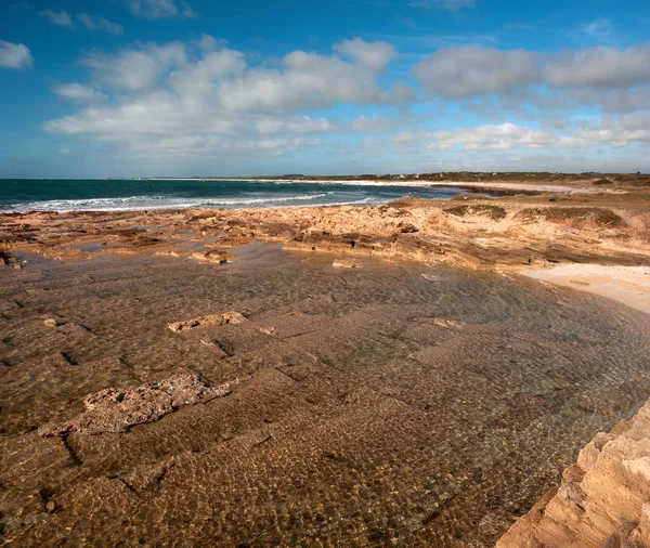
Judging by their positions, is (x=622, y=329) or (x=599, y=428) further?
(x=622, y=329)

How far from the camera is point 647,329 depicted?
35.5 feet

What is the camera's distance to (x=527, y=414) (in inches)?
268

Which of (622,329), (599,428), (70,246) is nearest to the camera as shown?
(599,428)

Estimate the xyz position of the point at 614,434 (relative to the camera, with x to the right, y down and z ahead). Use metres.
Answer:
(3.30, 1.83, 4.60)

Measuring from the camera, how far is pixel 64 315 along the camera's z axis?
10.8m

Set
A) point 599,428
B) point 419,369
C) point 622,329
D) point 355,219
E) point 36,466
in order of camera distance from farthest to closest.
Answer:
point 355,219 → point 622,329 → point 419,369 → point 599,428 → point 36,466

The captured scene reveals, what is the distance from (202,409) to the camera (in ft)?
21.6

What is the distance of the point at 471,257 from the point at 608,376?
10.4 meters

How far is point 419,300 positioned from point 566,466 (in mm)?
7624

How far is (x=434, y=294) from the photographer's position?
1375 cm

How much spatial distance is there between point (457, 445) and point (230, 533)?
133 inches

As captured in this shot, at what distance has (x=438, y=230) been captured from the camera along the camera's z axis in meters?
25.1

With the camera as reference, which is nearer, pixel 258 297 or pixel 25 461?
pixel 25 461

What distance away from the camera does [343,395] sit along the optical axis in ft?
23.5

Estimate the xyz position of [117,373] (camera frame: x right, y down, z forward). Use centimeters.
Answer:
(-397, 190, 773)

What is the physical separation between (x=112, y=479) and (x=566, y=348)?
948cm

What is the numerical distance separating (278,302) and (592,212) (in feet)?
78.9

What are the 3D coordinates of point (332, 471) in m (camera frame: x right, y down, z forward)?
(0.09, 2.62, 5.36)

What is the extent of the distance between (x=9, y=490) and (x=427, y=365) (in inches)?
273

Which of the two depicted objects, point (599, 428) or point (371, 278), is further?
point (371, 278)

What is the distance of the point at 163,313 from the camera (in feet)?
36.6

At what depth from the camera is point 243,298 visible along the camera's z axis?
12.7 m
